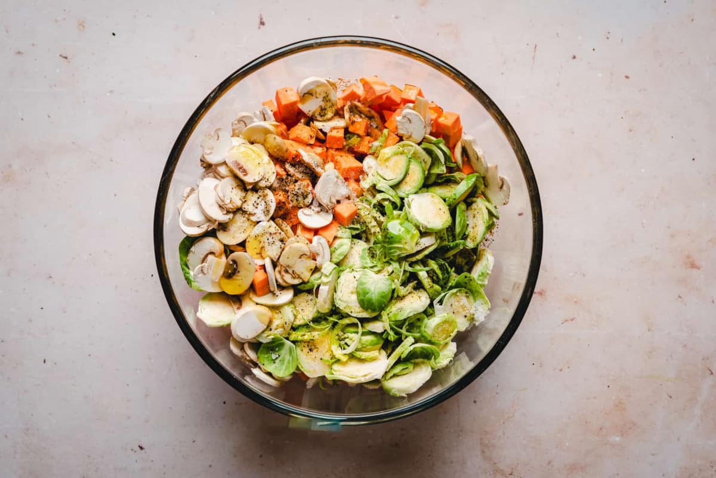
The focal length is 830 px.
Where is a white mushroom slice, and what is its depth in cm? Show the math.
Location: (211, 200)
Opposite edges: (203, 179), (219, 222)
Size in pixels = √((219 - 203)² + (222 - 179)²) = 46 px
Actual size ≈ 3.0 cm
Distance = focal length · actual size / size in pixels = 830 · 3.0 / 46 = 54.1 cm
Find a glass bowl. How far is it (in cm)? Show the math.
Location: (503, 245)
Opposite edges: (289, 45), (432, 406)
Size in pixels = √((432 - 289)² + (406 - 45)²) = 388 px
Actual size ≈ 27.4 cm
Distance = focal length · actual size / size in pixels = 830 · 27.4 / 388 = 58.6 cm
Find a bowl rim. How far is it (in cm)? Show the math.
Location: (497, 119)
Opposite edges: (211, 93), (489, 365)
Size in pixels = √((489 - 211)² + (365 - 93)²) = 389 px
Actual size ≈ 26.8 cm
Distance = focal length · actual size / size in pixels = 830 · 26.8 / 389 = 57.2 cm
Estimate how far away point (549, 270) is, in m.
0.637
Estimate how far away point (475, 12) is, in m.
0.640
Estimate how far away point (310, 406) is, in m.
0.585
